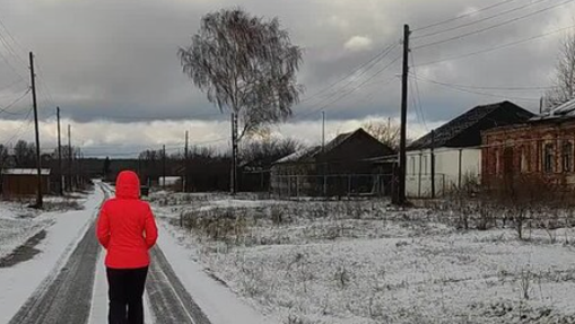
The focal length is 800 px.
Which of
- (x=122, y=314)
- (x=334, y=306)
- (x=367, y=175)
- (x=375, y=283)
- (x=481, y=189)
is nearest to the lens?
(x=122, y=314)

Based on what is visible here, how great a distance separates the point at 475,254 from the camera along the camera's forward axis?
16.4 metres

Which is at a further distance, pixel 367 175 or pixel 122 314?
pixel 367 175

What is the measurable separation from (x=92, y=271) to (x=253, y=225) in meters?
14.2

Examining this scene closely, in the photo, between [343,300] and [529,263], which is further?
[529,263]

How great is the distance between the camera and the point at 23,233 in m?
26.5

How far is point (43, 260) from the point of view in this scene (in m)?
17.2

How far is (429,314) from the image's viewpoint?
10.6 meters

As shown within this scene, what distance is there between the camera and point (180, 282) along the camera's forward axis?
13.8 meters

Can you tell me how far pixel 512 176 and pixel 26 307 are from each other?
82.5ft

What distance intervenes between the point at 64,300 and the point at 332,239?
12.0 meters

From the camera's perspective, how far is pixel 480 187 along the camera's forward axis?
3676 centimetres

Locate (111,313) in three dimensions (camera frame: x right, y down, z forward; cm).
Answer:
(-174, 149, 770)

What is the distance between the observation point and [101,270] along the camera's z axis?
15.3m

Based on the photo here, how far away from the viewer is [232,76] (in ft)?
189

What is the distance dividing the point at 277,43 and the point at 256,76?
2.74 meters

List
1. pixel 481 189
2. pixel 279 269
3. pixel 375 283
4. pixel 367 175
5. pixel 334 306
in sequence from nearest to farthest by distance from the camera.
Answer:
pixel 334 306, pixel 375 283, pixel 279 269, pixel 481 189, pixel 367 175

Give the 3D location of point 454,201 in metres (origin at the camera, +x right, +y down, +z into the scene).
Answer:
(7.66, 1.89, 38.43)

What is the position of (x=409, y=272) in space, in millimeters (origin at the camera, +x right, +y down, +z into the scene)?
(2118, 1965, 14405)

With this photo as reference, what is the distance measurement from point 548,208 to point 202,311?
77.9 ft

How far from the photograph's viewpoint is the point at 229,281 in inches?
552

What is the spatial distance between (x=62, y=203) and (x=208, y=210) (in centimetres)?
2239
